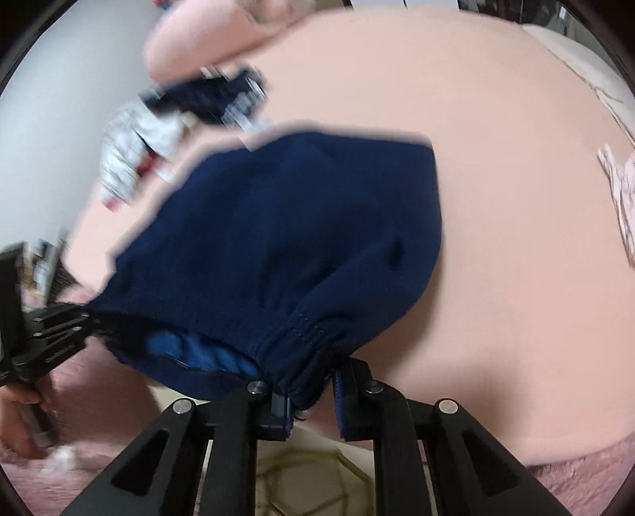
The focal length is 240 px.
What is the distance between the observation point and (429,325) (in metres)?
0.210

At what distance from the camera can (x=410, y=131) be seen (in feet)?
0.969

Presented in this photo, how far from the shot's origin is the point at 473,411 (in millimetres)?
164

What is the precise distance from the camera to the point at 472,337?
0.624 ft

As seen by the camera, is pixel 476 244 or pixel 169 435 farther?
pixel 476 244

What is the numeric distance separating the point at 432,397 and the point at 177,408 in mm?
206

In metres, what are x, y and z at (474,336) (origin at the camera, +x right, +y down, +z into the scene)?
(0.149, 0.062, 0.190)

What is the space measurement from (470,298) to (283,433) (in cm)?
21.3

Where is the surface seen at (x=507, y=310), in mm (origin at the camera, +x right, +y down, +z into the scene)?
(188, 40, 185)

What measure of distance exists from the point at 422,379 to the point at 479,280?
112mm

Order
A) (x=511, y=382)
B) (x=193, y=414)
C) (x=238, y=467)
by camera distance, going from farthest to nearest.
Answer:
(x=511, y=382) → (x=193, y=414) → (x=238, y=467)

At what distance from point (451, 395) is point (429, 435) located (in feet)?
0.506

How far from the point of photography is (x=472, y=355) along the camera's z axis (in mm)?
185

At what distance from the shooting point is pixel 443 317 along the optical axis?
20.7cm

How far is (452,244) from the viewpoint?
22.8 cm

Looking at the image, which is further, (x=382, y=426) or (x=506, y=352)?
(x=506, y=352)

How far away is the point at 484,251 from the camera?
212 millimetres

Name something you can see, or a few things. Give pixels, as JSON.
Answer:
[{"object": "waistband", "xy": [305, 329]}, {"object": "shorts", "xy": [286, 246]}, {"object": "pale pink garment", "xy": [619, 190]}]
